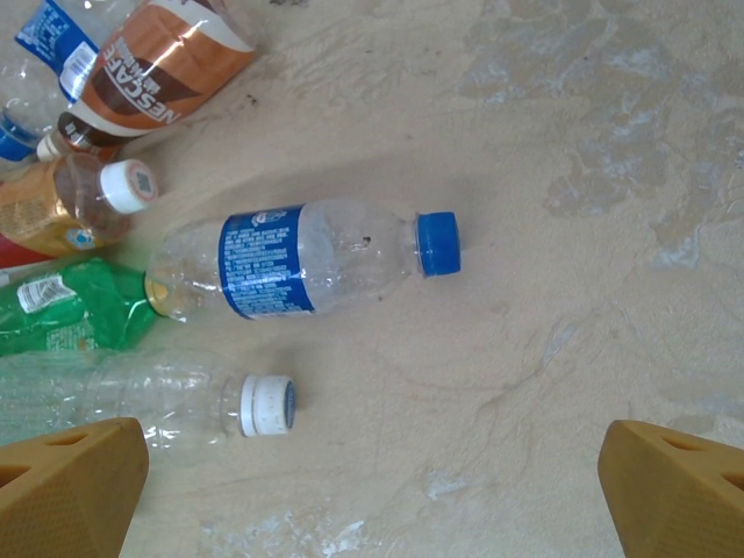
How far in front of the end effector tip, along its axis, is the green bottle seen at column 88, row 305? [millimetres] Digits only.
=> 163
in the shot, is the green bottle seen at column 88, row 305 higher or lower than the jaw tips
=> Higher
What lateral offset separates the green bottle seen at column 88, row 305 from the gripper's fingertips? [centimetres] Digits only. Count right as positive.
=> -17.0
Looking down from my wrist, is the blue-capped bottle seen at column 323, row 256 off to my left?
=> Yes
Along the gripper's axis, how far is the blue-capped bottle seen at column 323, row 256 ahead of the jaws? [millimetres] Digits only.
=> 122
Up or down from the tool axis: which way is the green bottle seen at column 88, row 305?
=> down
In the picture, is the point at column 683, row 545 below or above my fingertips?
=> Below
